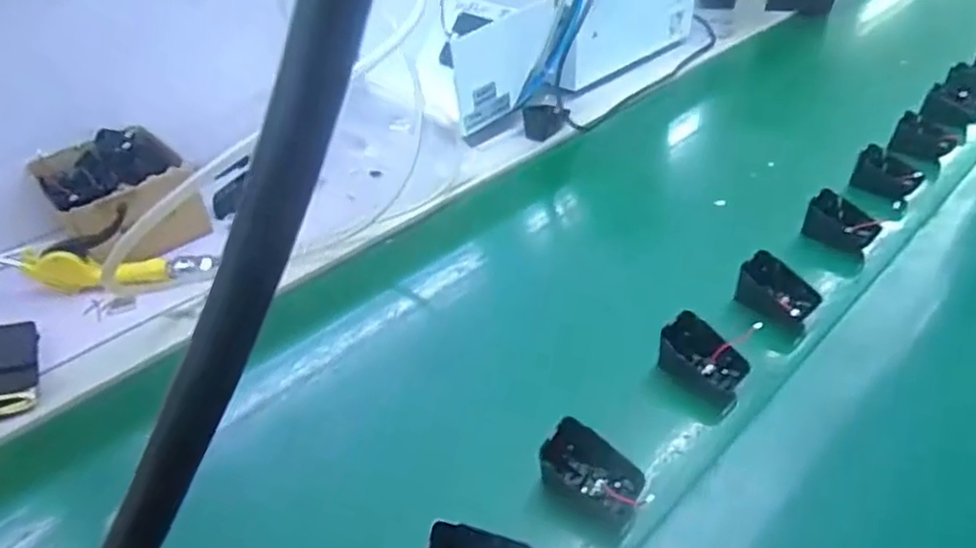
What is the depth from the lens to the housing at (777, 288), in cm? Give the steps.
Opposite edges: (741, 264), (811, 313)
Physical span parallel to the image plane ~ 7.8 cm
Span in the image = sqrt((811 - 741)**2 + (313 - 264)**2) = 85 px
Focal length ~ 640 px
Distance = focal length * physical span / span in the image = 640 * 7.8 / 85 = 58.7 cm
